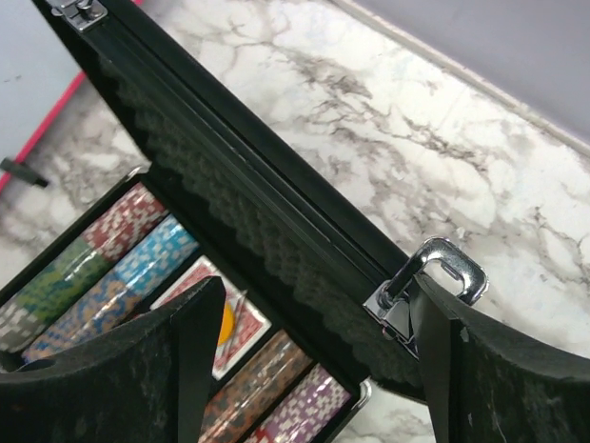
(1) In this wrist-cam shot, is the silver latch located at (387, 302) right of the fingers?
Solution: Yes
